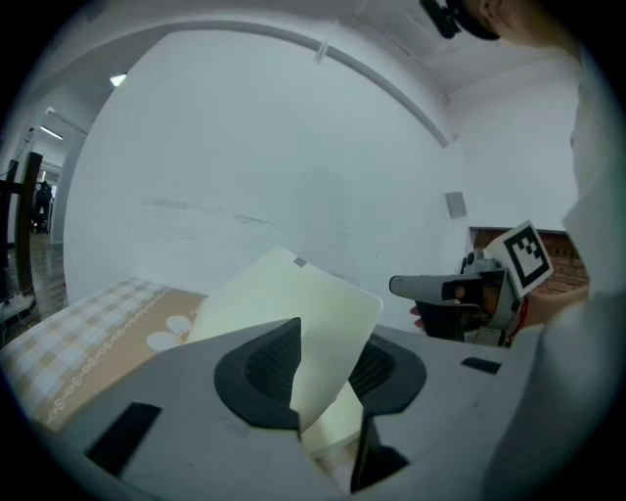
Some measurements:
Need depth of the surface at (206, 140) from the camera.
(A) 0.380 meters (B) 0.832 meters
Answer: A
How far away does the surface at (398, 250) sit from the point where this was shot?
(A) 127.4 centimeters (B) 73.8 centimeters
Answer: B
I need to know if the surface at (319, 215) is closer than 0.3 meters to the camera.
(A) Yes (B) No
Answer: B
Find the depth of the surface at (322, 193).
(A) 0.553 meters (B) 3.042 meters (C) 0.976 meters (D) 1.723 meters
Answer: A
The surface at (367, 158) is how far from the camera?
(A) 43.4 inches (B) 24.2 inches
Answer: B
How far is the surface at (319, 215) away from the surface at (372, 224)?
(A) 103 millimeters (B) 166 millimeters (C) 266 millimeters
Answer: C
